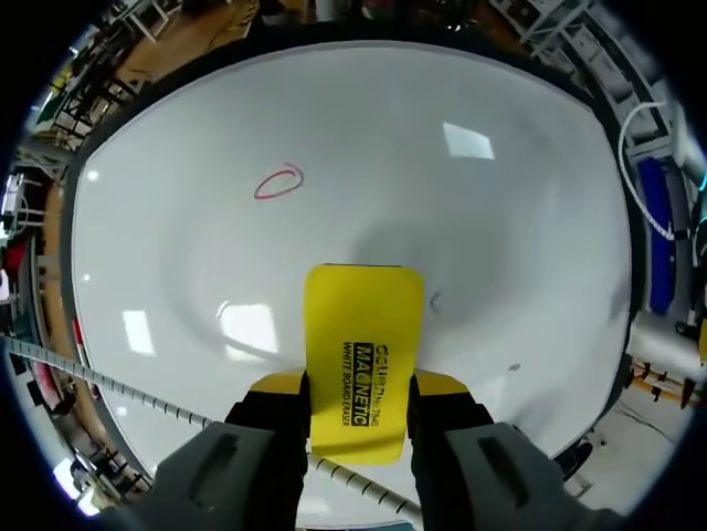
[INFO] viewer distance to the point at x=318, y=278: 8.7 centimetres
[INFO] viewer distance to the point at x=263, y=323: 15.6 centimetres
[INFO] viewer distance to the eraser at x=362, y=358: 8.5 centimetres
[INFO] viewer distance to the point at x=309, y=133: 15.2 centimetres
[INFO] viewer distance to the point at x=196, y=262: 15.1 centimetres
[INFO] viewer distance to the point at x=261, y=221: 15.3 centimetres
